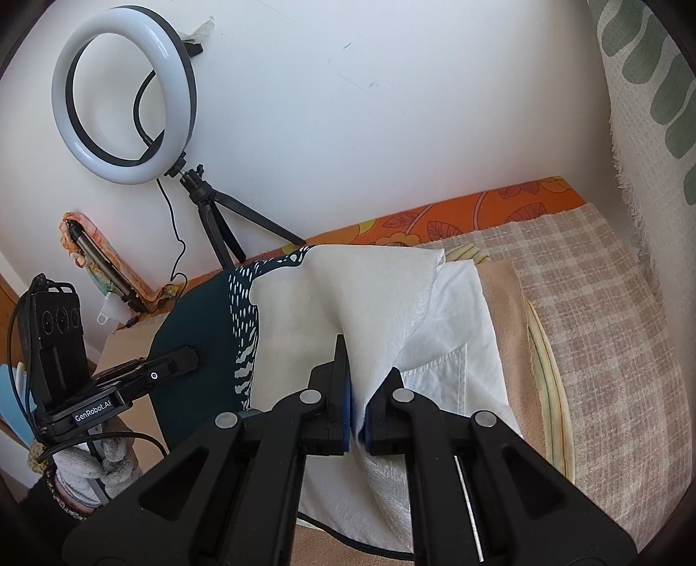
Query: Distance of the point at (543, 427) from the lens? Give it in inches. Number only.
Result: 5.2
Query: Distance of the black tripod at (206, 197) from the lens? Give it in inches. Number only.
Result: 12.0
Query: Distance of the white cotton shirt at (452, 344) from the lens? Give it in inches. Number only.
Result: 7.1
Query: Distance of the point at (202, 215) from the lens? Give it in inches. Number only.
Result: 12.2
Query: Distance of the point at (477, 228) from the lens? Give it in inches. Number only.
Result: 11.7
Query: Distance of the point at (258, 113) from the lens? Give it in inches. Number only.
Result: 10.5
